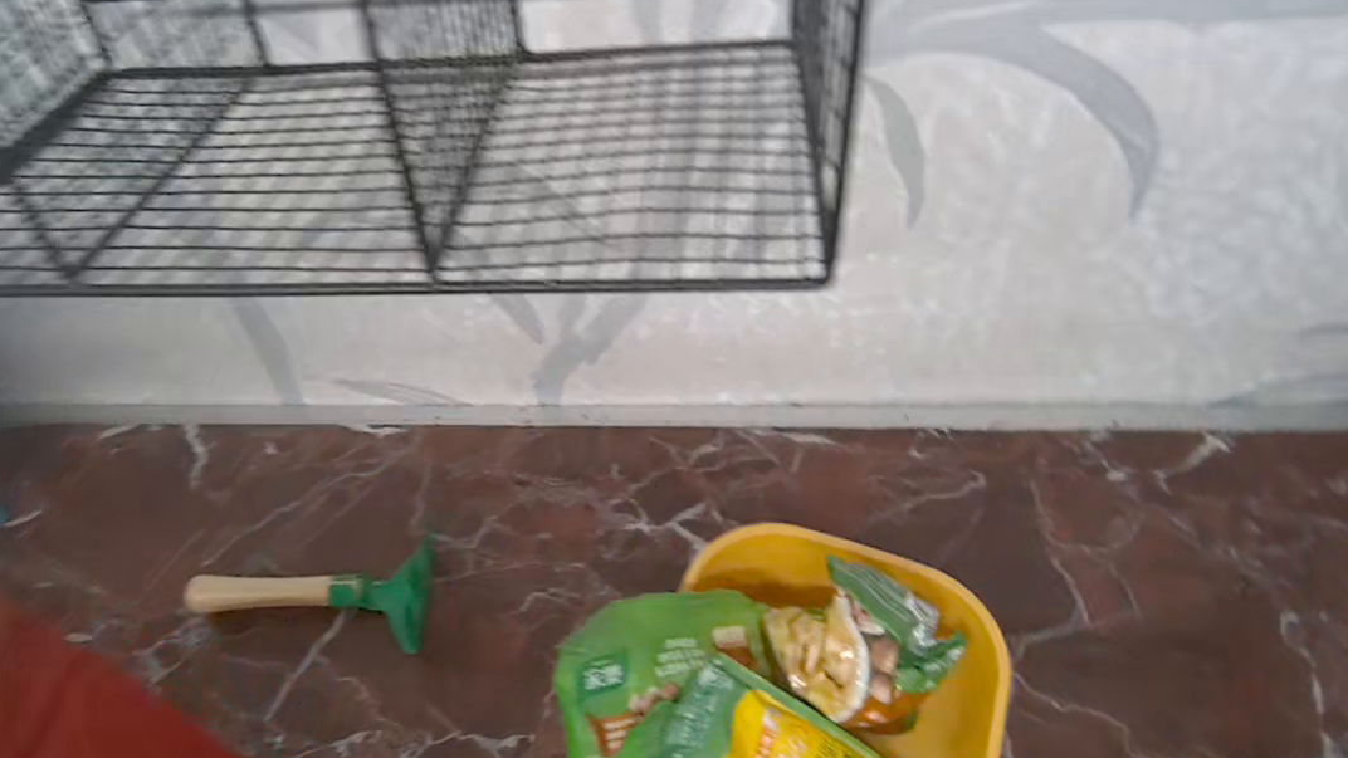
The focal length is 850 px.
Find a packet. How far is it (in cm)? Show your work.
Pixel: (861, 655)
Opposite edges: (812, 704), (902, 584)
Apparent span = sqrt((902 - 812)^2 + (704 - 584)^2) = 150 px
Real span ≈ 7.3 cm
Depth = focal length * real span / apparent span = 850 * 7.3 / 150 = 41.4 cm
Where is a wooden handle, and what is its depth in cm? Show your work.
Pixel: (216, 592)
Opposite edges: (184, 594), (330, 595)
Apparent span = sqrt((330 - 184)^2 + (595 - 594)^2) = 146 px
Real span ≈ 8.9 cm
Depth = focal length * real span / apparent span = 850 * 8.9 / 146 = 51.8 cm
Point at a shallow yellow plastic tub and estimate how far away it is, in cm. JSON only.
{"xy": [761, 561], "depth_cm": 46.9}
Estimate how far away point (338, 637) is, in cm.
52.3
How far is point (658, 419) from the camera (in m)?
0.605
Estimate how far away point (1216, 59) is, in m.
0.424
